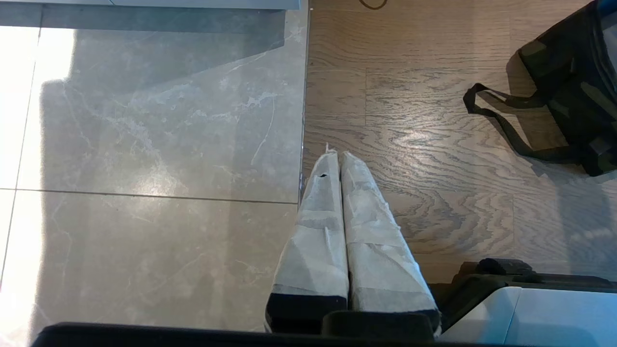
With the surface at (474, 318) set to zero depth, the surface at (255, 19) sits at 31.6 cm.
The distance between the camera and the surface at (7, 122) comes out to 67.4 cm.
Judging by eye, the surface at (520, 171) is 63.6 cm from the camera.
